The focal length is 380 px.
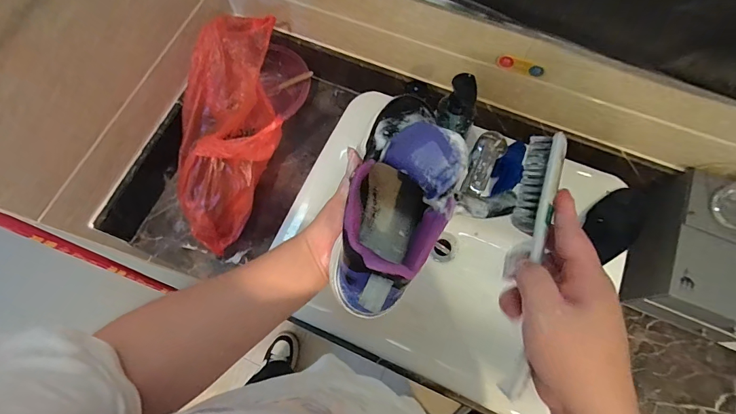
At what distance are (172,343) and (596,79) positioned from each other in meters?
0.667

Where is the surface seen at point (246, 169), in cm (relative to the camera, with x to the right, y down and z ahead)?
(-20.5, -6.3, 64.8)

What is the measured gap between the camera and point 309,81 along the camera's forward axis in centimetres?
78.2

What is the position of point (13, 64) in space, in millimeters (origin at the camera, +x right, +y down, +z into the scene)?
(-426, -171, 462)

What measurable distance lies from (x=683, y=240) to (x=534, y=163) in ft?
1.507

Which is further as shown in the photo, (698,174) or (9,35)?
(698,174)

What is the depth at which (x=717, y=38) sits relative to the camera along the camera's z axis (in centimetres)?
40.6

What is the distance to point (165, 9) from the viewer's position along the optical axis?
650 millimetres

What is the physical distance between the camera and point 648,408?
634mm

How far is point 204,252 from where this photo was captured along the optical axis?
0.770 m

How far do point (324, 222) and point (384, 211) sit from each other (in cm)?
6.7

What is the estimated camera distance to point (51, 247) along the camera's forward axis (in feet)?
2.107

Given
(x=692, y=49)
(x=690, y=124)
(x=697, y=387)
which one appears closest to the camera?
(x=692, y=49)

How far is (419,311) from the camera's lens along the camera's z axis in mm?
782

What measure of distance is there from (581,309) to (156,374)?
0.309 m

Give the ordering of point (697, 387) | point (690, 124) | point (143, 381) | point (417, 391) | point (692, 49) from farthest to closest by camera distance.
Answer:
point (417, 391) > point (697, 387) > point (690, 124) > point (692, 49) > point (143, 381)

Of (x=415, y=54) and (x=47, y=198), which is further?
(x=415, y=54)

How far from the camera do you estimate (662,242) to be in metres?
0.628

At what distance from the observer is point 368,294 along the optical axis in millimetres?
304

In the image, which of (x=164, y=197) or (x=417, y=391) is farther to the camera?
(x=417, y=391)

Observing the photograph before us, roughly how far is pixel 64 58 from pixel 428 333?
0.740m

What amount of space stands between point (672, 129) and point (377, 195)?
1.719ft

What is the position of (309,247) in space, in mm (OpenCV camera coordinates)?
(-62, 43, 409)
